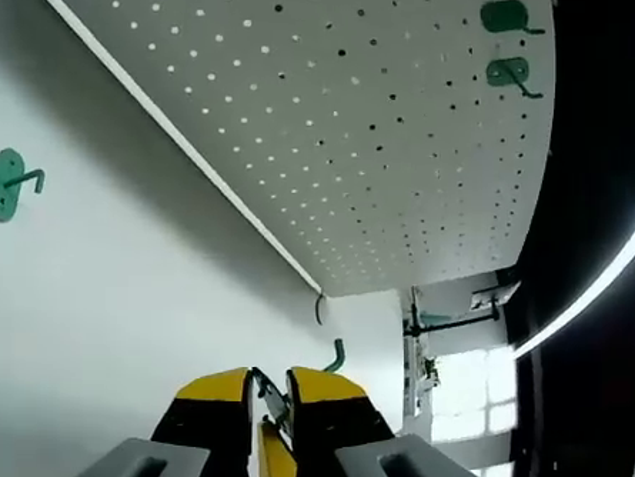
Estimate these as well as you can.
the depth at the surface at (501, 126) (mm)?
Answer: Along the camera's viewing axis, the surface at (501, 126) is 238 millimetres out.
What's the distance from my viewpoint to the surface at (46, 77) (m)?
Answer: Looking through the camera, the surface at (46, 77) is about 0.128 metres away.
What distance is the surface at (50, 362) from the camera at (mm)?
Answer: In this image, the depth of the surface at (50, 362) is roughly 118 millimetres.
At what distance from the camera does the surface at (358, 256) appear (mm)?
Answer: Measured from the camera, the surface at (358, 256) is 439 millimetres away.
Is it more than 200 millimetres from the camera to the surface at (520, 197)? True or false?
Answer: True.
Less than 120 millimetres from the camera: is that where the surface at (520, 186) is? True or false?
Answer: False.
